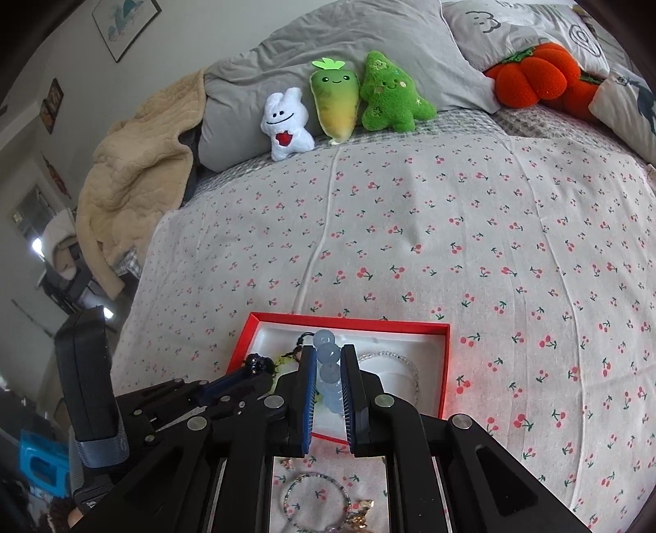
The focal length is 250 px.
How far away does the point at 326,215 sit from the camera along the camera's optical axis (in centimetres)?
35.7

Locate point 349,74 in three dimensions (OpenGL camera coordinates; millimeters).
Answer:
(45, 476, -409)

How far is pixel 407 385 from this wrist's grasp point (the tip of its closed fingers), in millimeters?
77

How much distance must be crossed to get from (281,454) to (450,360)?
7.08 inches

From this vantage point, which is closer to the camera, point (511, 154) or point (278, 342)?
point (278, 342)

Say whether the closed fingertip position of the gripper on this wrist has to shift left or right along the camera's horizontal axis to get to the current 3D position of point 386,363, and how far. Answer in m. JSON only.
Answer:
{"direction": "right", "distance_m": 0.043}

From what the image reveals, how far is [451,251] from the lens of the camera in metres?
0.26

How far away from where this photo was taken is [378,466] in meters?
0.16

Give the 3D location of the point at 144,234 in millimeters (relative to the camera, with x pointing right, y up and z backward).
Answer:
(-636, 185, -684)

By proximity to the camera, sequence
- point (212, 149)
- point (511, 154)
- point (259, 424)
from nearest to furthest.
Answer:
point (259, 424) → point (511, 154) → point (212, 149)

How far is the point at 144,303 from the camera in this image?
19.44 inches

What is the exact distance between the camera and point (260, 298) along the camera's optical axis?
1.025 feet

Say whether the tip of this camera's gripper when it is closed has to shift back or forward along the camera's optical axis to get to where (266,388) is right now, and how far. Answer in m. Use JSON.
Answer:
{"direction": "forward", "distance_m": 0.057}

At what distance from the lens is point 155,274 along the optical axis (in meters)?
0.54

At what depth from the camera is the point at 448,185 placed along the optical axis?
0.29m

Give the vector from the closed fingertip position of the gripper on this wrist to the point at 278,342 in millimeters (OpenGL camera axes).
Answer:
(-48, -13, -96)

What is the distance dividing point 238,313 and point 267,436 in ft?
0.90

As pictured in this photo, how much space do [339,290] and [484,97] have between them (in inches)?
25.59

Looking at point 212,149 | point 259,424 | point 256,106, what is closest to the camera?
point 259,424

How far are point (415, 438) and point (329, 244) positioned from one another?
0.938 ft

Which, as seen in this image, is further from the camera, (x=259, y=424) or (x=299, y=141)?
(x=299, y=141)

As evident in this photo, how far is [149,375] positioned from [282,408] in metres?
0.38

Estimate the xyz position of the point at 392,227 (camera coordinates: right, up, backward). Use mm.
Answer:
(79, 76, -300)

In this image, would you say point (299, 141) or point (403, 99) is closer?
point (403, 99)

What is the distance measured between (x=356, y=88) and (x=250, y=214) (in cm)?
36.8

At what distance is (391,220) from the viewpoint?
0.30m

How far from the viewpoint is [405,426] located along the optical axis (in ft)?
0.21
